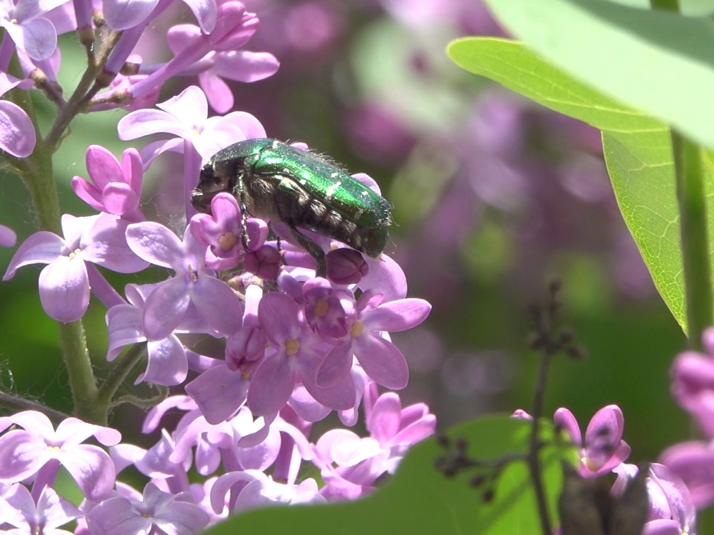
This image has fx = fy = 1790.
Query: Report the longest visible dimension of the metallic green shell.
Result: about 0.018 m
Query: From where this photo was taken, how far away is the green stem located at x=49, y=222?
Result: about 0.166 m
